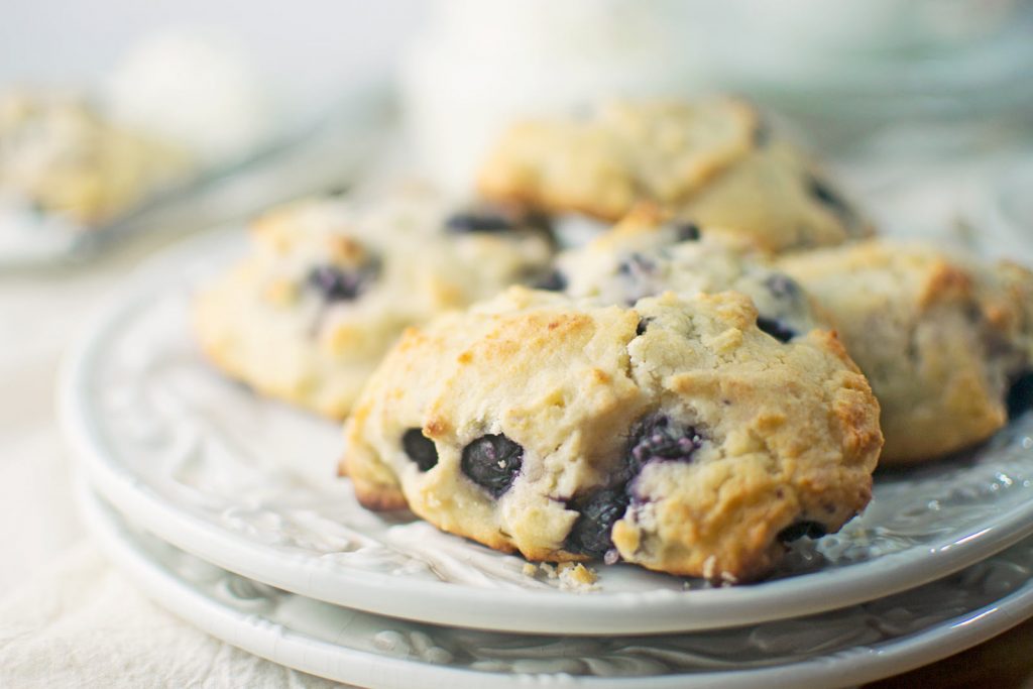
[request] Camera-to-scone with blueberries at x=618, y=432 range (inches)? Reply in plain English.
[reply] About 9.9 in.
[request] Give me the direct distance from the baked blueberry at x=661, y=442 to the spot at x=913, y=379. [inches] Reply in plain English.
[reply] Roughly 2.5 in in a straight line.
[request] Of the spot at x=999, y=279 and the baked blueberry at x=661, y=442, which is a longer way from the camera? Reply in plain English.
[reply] The spot at x=999, y=279, it's more distant.
